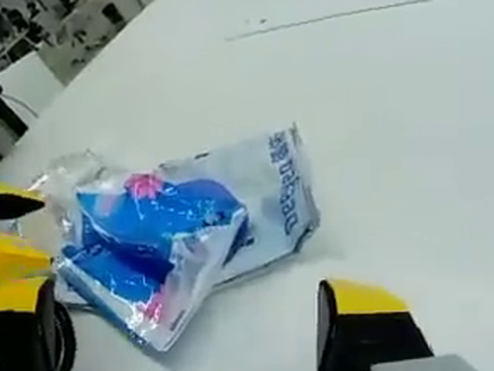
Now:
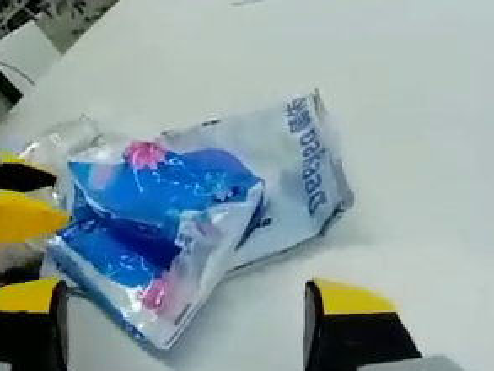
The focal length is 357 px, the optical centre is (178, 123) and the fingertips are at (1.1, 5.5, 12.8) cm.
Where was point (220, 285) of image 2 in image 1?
[209, 297]
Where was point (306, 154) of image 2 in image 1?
[283, 181]
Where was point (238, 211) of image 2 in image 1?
[222, 233]
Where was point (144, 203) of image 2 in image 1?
[143, 228]
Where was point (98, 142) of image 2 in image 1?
[102, 174]
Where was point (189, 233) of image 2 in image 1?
[180, 252]
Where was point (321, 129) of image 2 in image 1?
[297, 159]
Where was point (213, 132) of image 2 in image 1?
[204, 164]
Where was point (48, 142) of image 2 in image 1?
[56, 175]
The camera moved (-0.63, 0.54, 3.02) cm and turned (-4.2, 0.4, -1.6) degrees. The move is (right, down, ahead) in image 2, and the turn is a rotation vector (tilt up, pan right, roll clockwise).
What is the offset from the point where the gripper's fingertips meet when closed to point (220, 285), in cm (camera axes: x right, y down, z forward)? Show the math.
Same point in image 1: (209, 297)
Lens distortion: too large to triangulate
Depth by eye ~ 17.8 cm
Right of the camera ~ 2.3 cm
Down from the camera ~ 8.7 cm
Offset = (right, down, depth) - fingertips = (2.3, 8.7, 17.8) - (1.1, 5.5, 12.8) = (1.2, 3.2, 5.0) cm
Between the fingers? no
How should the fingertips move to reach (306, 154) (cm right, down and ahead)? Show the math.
Same point in image 1: (283, 181)
Lens distortion: small
Without the rotation = (283, 181) rotated by (4.2, -0.4, 1.6) degrees = (278, 157)
Parallax in x = 278 - 306 = -28 px
Pixels from centre = 278 - 178 = 100 px
Depth = (focal length * move right - pixels from centre * move ahead) / parallax = (357 * (-0.63) - 100 * 3.02) / (-28) = (-224.91 - 302) / (-28) = -526.91 / (-28) = 18.8 cm
Right of the camera ~ 7.1 cm
Down from the camera ~ 1.7 cm
Offset = (right, down, depth) - fingertips = (7.1, 1.7, 18.8) - (1.1, 5.5, 12.8) = (6.0, -3.8, 6.0) cm
Between the fingers? no
